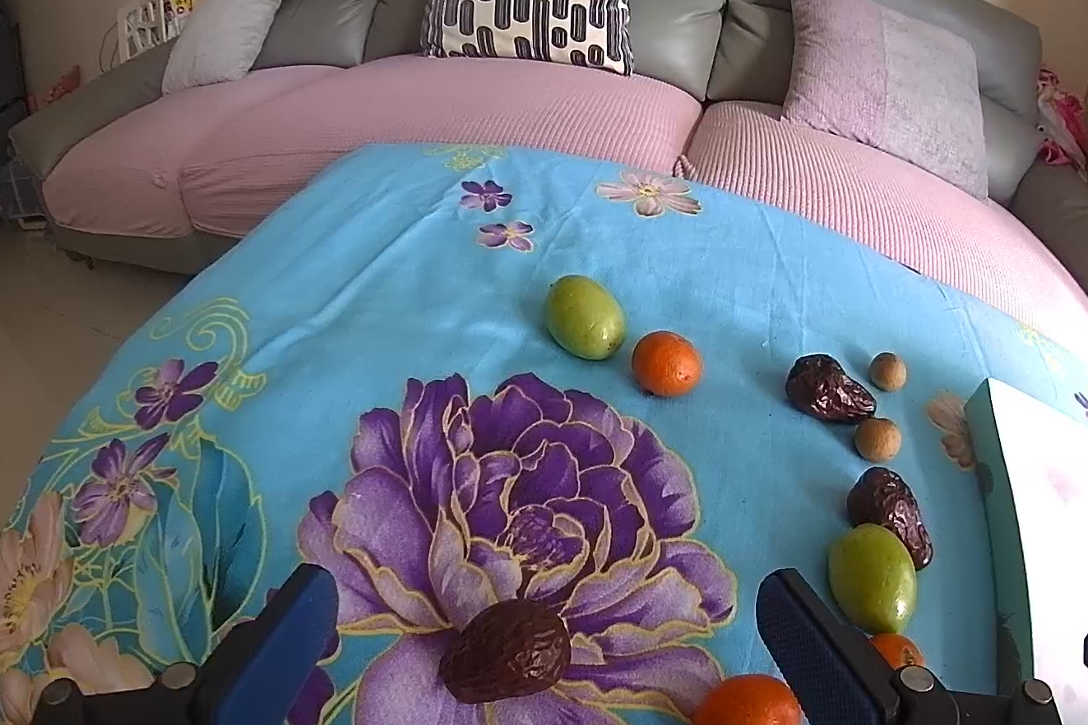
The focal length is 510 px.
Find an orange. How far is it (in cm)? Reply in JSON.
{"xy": [667, 362], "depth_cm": 23.4}
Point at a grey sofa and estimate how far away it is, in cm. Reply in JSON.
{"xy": [674, 26], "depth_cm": 71.2}
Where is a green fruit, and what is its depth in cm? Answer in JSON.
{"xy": [872, 578], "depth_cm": 16.0}
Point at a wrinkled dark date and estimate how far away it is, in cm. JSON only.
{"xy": [506, 652], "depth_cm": 14.3}
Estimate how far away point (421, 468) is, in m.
0.208
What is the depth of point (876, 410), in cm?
23.4
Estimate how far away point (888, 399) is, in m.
0.258
